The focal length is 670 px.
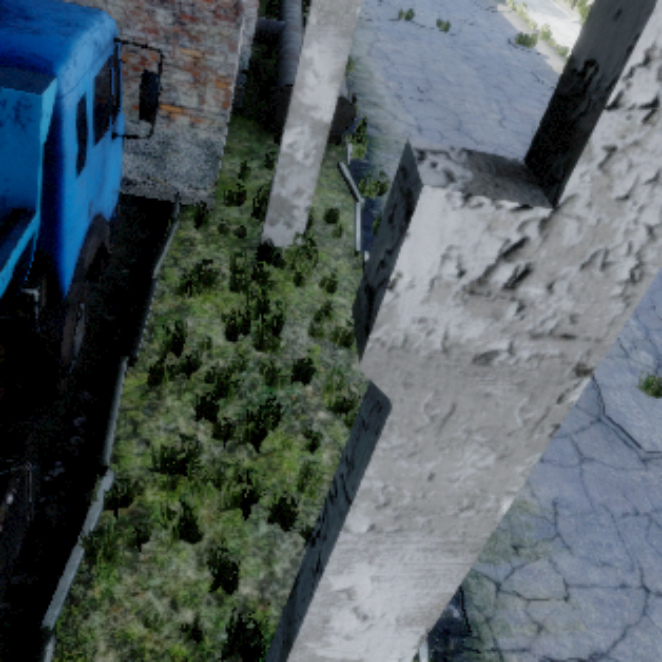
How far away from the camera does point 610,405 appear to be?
9.05 meters

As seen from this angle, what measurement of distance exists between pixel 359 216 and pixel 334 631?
28.2 ft

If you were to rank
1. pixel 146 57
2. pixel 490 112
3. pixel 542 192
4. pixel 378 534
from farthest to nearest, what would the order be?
1. pixel 490 112
2. pixel 146 57
3. pixel 378 534
4. pixel 542 192

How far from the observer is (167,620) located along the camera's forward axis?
5.72 meters

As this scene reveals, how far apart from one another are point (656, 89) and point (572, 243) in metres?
0.46

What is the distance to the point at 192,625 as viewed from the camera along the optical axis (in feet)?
18.8

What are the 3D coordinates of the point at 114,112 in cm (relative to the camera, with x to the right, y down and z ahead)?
(-221, -225, 661)

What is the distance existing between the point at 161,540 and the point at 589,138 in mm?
5536

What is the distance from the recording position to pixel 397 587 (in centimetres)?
305

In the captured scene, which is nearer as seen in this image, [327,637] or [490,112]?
[327,637]

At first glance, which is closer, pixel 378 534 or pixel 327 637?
pixel 378 534

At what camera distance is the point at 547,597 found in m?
6.73

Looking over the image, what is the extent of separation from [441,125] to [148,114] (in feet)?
35.4

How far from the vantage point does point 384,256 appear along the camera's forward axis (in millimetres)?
2051

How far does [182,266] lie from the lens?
364 inches

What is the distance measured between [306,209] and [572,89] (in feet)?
26.6

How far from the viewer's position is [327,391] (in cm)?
805

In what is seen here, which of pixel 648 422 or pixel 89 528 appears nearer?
pixel 89 528

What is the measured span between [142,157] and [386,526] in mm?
8489

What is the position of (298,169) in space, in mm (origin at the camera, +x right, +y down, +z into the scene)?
(-470, -2317, 9334)

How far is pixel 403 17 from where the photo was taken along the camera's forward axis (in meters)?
22.2

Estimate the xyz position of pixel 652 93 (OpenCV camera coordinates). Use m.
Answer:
(0.78, -0.59, 1.62)

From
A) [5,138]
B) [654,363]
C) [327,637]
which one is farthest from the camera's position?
[654,363]
